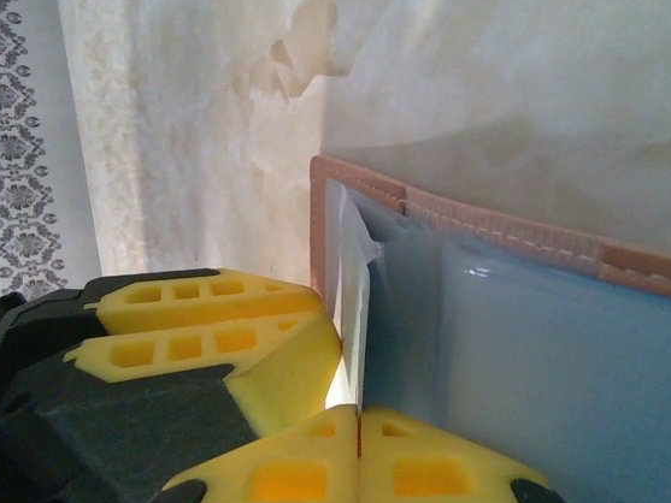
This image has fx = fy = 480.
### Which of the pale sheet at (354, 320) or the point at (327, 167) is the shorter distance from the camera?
the pale sheet at (354, 320)

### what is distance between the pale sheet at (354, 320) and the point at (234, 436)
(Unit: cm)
about 4.0 cm

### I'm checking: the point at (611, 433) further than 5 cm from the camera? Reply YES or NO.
YES

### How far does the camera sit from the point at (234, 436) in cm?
about 10.7 cm

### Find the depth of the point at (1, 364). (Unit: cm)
about 11.5 cm

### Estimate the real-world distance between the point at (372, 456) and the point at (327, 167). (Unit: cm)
about 9.4 cm

